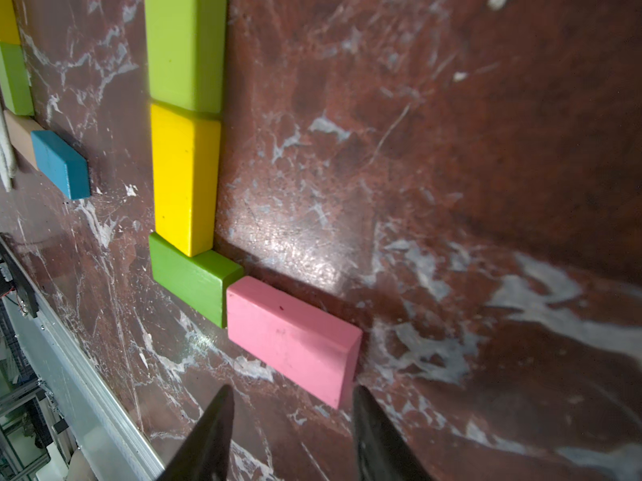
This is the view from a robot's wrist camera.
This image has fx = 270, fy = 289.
<question>what is distance of the green block @ x=194, y=279 to the camera
A rough figure will do.</question>
<answer>131 mm.</answer>
<question>Compute the depth of the yellow block @ x=184, y=179 in camera coordinates. A rough figure will do.</question>
<answer>113 mm.</answer>
<question>Along the viewing direction, how far away is the pink block @ x=292, y=346? A rough figure will do.</question>
<answer>108 mm.</answer>
<question>How far back is the surface at x=379, y=326 relative to the surface at x=410, y=122, as seen by the camera? A rough figure will do.</question>
<answer>24 mm.</answer>
<question>50 mm: is the surface at x=307, y=200 farther than that from the camera? Yes or no?</question>
<answer>Yes.</answer>
<question>The surface at x=229, y=369 or the surface at x=376, y=449, which one's closer?</question>
<answer>The surface at x=376, y=449.</answer>
